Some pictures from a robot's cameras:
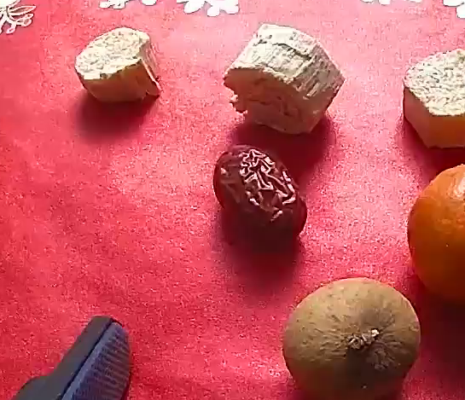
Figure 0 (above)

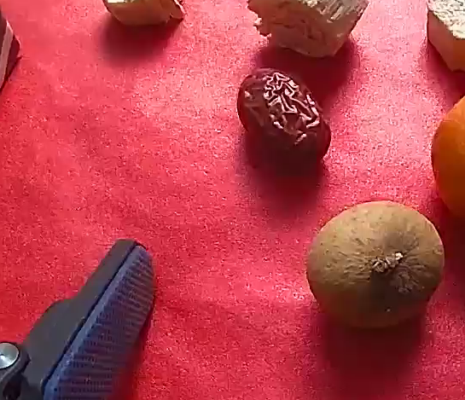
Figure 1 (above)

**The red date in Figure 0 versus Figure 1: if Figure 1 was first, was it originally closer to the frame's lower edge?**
no

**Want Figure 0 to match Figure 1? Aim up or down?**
down

